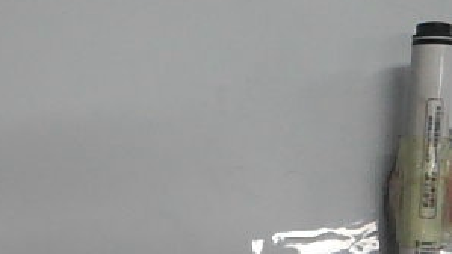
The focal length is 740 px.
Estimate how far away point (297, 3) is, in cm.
30.2
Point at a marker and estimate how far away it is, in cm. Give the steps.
Location: (422, 147)
Endpoints: (400, 178), (445, 181)
Apparent size = √((445 - 400)² + (181 - 178)²) = 45 px
Real size ≈ 1.6 cm
Depth = focal length × real size / apparent size = 740 × 1.6 / 45 = 26.3 cm
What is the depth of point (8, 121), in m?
0.306
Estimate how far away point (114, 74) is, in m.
0.305
